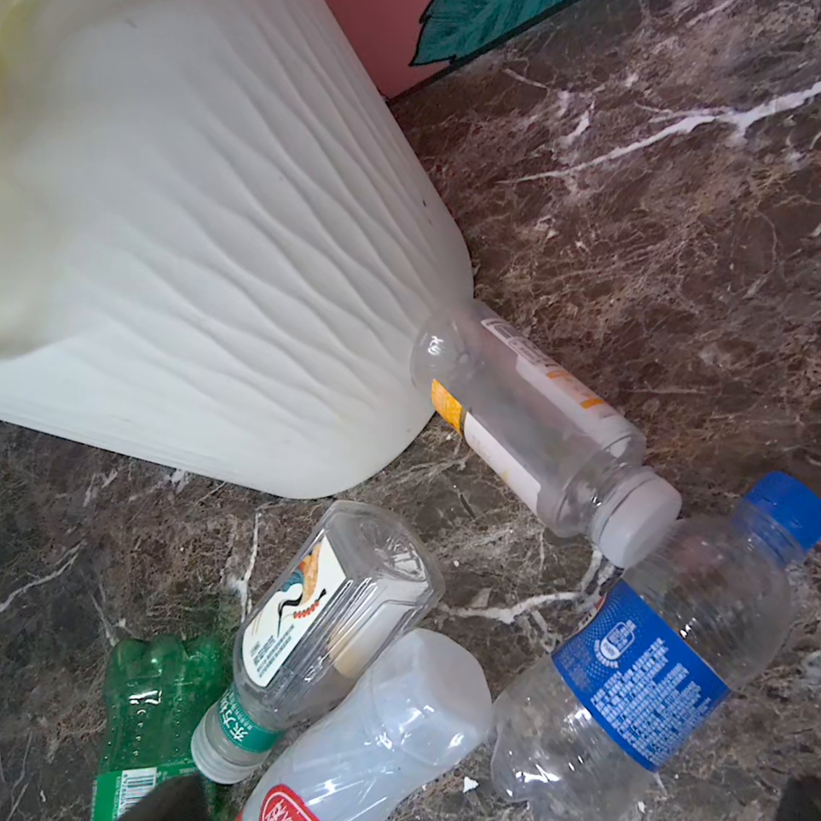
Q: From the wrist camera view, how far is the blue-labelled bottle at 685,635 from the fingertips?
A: Something like 0.129m.
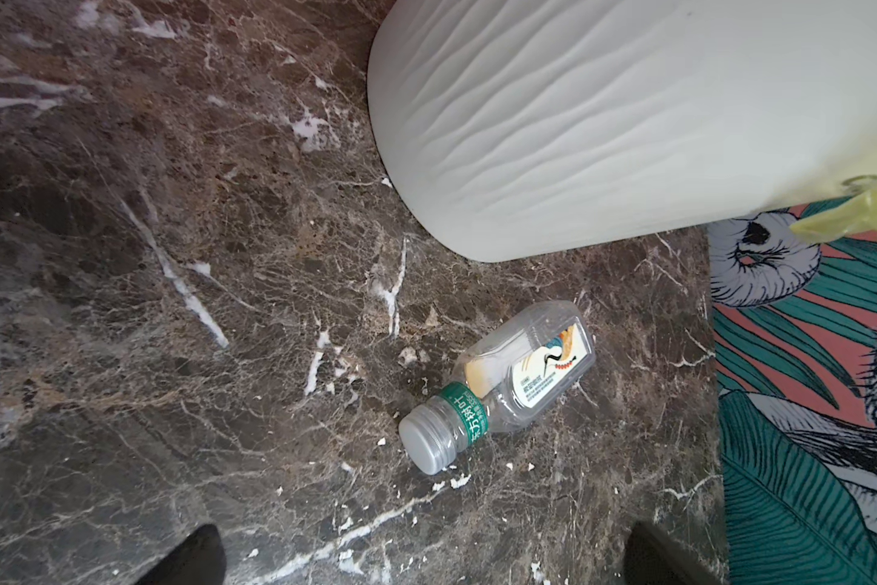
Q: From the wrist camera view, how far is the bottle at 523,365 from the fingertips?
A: Something like 0.206m.
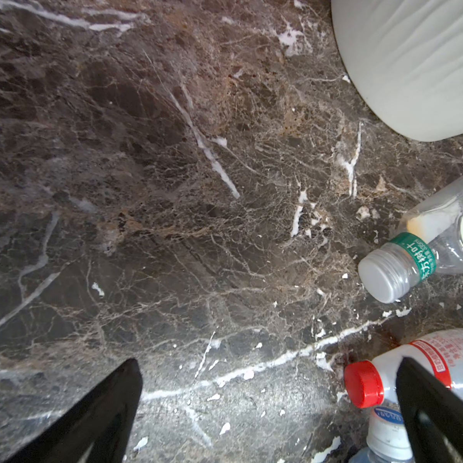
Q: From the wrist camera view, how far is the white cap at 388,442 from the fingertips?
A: Something like 0.166m.
